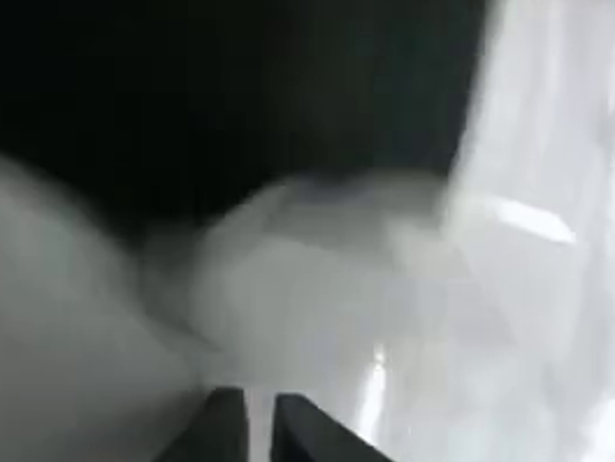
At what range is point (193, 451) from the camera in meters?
0.081

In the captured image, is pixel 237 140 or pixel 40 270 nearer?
pixel 40 270

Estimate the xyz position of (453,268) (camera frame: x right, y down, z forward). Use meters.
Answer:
(0.028, 0.008, 0.154)

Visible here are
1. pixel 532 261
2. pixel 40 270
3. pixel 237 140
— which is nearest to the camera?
pixel 40 270

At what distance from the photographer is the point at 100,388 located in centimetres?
9.3

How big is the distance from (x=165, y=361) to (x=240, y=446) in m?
0.021

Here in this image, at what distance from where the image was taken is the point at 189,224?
0.331 feet

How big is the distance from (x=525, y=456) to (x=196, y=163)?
4.99 inches

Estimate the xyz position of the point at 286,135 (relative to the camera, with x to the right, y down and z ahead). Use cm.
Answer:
(-0.4, -1.4, 11.3)

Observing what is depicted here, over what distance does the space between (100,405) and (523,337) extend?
114 millimetres

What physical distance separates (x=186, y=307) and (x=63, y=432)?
0.024 m

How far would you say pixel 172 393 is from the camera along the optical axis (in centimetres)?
10.3

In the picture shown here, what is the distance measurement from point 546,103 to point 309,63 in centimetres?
7.6

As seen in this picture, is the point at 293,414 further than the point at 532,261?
No

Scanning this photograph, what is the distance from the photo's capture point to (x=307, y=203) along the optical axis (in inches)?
4.69

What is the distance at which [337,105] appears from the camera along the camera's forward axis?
12.1 cm

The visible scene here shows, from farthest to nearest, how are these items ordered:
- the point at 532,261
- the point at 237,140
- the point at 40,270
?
the point at 532,261 → the point at 237,140 → the point at 40,270

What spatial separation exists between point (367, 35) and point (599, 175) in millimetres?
95

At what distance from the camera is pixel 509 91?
0.524 feet

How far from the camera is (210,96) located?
10.1 centimetres

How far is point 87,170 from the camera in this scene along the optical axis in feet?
0.287

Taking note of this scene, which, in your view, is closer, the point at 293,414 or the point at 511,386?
the point at 293,414

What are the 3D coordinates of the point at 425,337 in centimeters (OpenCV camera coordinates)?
(2.2, 2.1, 15.0)
